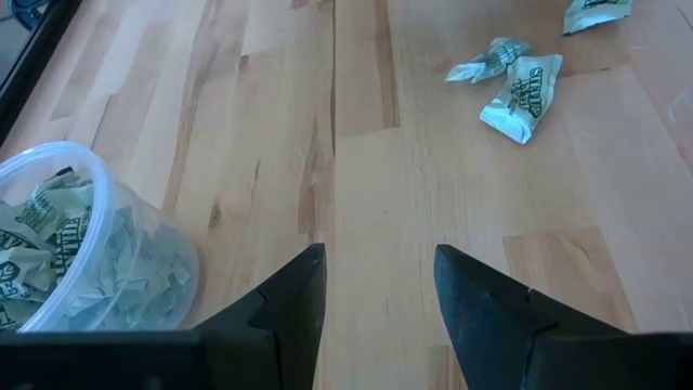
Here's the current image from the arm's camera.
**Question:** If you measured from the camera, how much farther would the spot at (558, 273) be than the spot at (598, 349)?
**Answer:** 11.3 centimetres

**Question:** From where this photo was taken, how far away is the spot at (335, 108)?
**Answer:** 24.3 centimetres

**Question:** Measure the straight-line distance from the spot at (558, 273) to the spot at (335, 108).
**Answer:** 16.5 centimetres

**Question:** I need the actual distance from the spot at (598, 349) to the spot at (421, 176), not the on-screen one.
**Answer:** 15.9 centimetres

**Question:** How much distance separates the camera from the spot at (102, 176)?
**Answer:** 15.0 centimetres

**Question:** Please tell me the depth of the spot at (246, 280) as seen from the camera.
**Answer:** 20.3 centimetres

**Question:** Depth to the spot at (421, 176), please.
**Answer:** 20.0 centimetres

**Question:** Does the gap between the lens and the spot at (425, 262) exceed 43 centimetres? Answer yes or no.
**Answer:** no

